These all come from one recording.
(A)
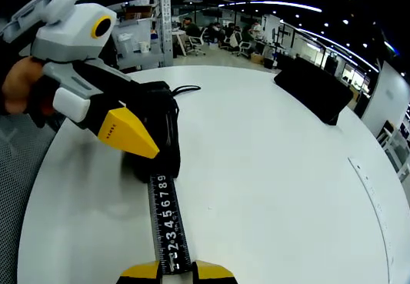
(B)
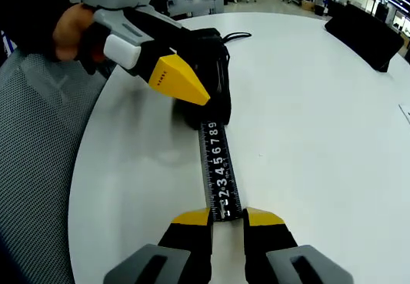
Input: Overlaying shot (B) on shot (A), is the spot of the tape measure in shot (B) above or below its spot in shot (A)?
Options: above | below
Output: above
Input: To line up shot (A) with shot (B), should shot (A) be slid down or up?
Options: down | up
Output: up
